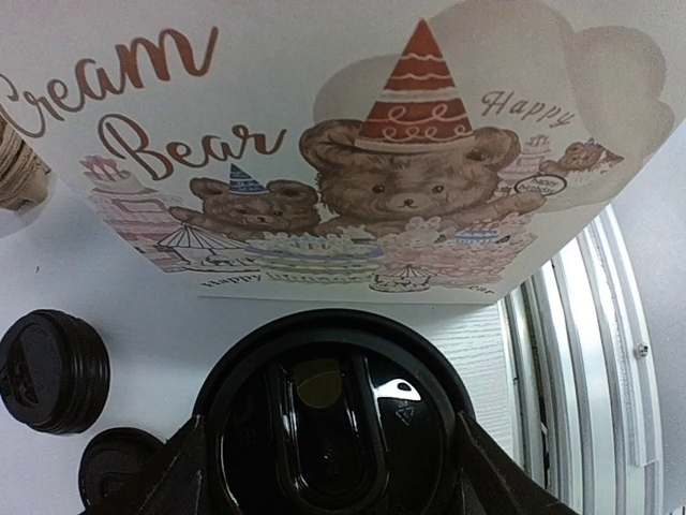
Is the glossy black lid seen at (333, 420) farther from the camera than the surface at (213, 200)?
(A) Yes
(B) No
-> (B) No
Roughly how much farther back than the surface at (185, 115) is the surface at (475, 314)?
(A) 6.9 centimetres
(B) 14.8 centimetres
(C) 3.2 centimetres
(D) 31.7 centimetres
-> (B) 14.8 centimetres
Give me the depth of the surface at (397, 167).
(A) 9.8 centimetres
(B) 4.9 centimetres
-> (A) 9.8 centimetres
What's the distance from my viewpoint to the surface at (160, 347)?
(A) 22.9 centimetres
(B) 8.0 centimetres
(C) 13.5 centimetres
(D) 4.7 centimetres
-> (A) 22.9 centimetres
Please report the distance between the lens and the surface at (75, 246).
(A) 9.2 centimetres
(B) 15.6 centimetres
(C) 26.4 centimetres
(D) 44.7 centimetres
-> (C) 26.4 centimetres
distance camera the surface at (181, 371)
(A) 45.2 centimetres
(B) 10.9 centimetres
(C) 22.2 centimetres
-> (C) 22.2 centimetres
